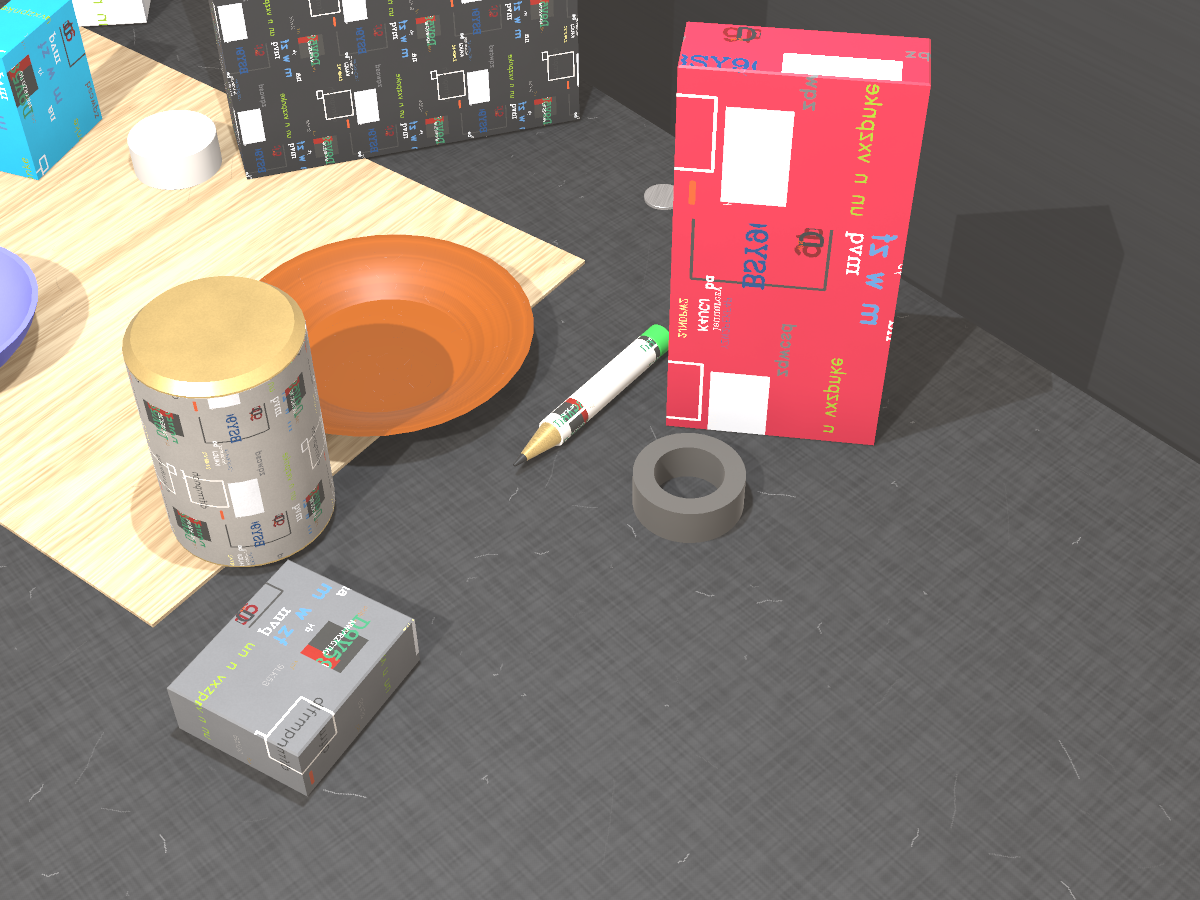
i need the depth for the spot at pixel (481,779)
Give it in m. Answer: 0.649
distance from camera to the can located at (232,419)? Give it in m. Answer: 0.658
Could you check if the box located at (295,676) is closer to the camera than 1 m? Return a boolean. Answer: True
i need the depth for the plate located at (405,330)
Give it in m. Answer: 0.829
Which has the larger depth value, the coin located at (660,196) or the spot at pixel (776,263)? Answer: coin located at (660,196)
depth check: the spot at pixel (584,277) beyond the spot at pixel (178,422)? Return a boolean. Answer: True
